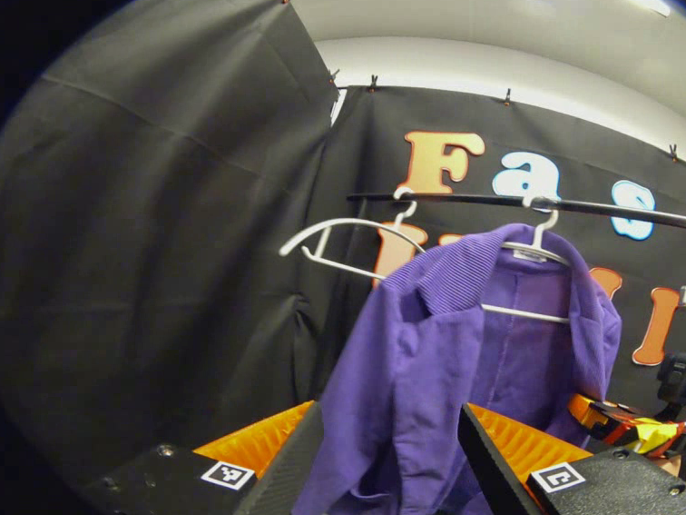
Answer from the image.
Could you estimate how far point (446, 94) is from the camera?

Roughly 99.4cm from the viewpoint.

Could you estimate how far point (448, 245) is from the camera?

Roughly 33.6cm from the viewpoint.

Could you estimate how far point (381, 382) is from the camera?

Roughly 29.8cm from the viewpoint.

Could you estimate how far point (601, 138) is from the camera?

Roughly 72.8cm from the viewpoint.

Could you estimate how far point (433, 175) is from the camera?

Roughly 93.5cm from the viewpoint.

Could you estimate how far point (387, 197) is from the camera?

Roughly 55.4cm from the viewpoint.

